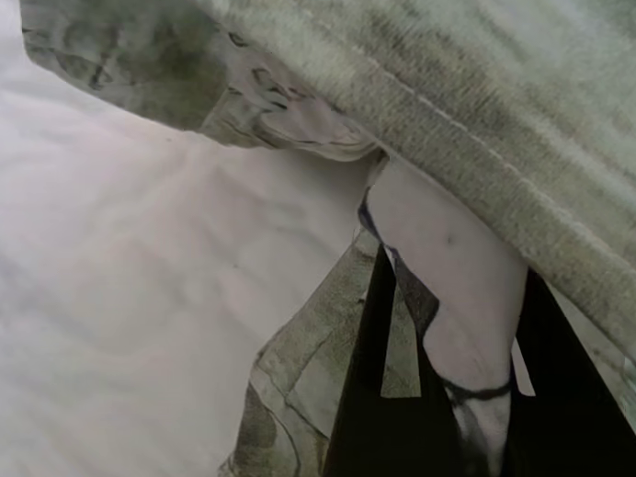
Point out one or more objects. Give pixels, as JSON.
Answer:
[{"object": "shirt", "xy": [536, 89]}]

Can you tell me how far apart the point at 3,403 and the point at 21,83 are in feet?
0.66

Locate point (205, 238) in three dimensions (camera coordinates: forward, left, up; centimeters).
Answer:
(37.3, 6.7, -0.1)

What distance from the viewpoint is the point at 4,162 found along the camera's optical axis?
38.1 centimetres

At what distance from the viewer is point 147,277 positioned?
36.3 cm

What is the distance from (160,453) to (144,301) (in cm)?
8.6

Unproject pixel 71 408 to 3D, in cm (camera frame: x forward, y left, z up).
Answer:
(32.7, 12.9, -9.0)

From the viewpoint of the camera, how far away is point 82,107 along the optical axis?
1.299 ft

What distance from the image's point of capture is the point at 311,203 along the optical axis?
0.38m

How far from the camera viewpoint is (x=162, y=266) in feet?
1.20

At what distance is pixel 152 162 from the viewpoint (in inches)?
15.51

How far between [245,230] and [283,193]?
3.3cm

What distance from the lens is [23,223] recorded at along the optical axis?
0.37 metres

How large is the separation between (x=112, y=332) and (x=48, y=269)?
5.2 cm

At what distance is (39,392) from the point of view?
33.1 centimetres
